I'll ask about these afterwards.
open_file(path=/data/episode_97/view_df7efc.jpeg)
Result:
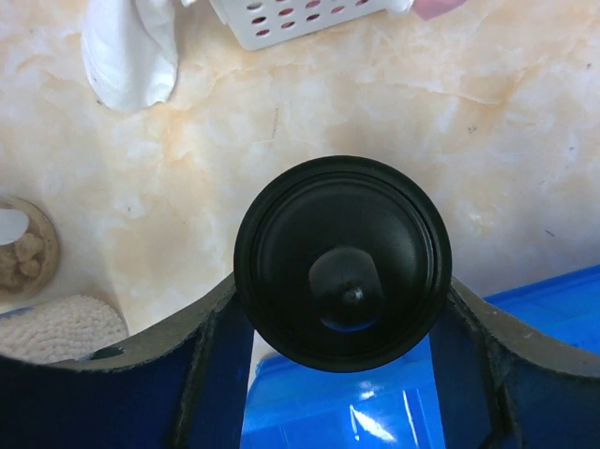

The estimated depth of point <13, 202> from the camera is 25.3 cm.
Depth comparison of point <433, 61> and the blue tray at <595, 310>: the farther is point <433, 61>.
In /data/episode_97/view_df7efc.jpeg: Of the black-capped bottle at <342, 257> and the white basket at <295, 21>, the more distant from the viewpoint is the white basket.
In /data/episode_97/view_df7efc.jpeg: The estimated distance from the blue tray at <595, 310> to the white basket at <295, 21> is 21.1 cm.
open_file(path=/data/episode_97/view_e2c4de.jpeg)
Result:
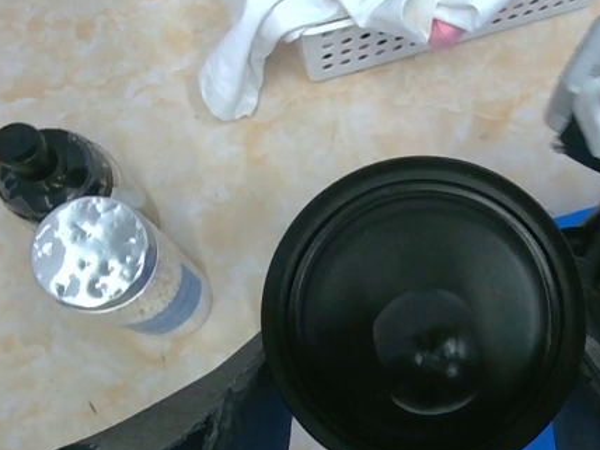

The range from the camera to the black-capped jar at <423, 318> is 9.9 cm.
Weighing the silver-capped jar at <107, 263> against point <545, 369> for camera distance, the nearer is point <545, 369>.
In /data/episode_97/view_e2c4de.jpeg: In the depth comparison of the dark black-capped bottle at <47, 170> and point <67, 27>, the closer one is the dark black-capped bottle at <47, 170>.
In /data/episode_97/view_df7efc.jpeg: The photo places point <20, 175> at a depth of 26.4 cm.
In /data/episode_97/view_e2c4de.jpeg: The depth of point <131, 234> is 32.5 cm.
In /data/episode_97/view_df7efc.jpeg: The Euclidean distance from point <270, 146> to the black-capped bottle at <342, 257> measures 16.7 cm.
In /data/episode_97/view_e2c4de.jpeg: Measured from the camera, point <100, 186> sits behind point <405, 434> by 27.9 cm.
